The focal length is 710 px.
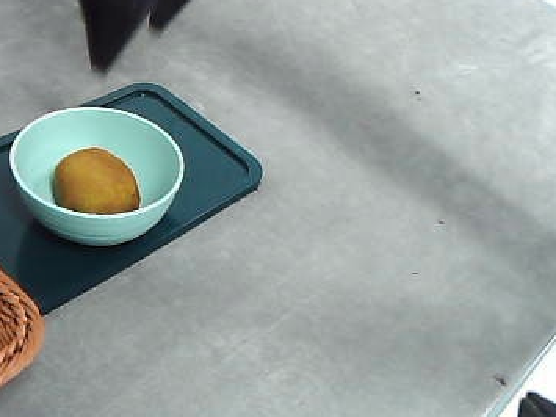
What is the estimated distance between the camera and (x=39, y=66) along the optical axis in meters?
0.664

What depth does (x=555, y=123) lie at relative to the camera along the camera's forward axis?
792 millimetres

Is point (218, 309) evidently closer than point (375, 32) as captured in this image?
Yes

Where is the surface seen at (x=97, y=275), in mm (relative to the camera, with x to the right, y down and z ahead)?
(-129, 48, 503)

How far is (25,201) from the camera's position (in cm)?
48.7

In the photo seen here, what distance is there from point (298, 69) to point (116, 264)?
0.336 meters

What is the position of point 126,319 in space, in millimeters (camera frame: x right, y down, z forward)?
(-105, 76, 484)

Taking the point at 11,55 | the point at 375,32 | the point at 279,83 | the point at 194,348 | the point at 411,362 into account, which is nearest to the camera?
the point at 194,348

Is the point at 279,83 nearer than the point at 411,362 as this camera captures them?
No

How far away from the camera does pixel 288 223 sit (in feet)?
1.926

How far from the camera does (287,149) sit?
656mm

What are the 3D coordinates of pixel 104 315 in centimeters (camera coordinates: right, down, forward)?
(-11.9, 7.4, 48.2)

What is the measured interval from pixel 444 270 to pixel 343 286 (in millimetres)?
94

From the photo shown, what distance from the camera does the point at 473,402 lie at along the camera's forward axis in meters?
0.497

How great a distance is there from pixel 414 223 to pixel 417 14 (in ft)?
1.253

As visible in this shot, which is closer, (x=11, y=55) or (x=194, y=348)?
(x=194, y=348)

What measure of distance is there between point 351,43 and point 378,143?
178 millimetres

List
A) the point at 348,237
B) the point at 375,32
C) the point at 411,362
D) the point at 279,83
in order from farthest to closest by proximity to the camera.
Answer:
the point at 375,32, the point at 279,83, the point at 348,237, the point at 411,362

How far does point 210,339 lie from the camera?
0.486 metres

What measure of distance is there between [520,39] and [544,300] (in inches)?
17.34

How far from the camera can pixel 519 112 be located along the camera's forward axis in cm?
79.1

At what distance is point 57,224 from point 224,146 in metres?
0.187

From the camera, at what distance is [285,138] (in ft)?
2.190
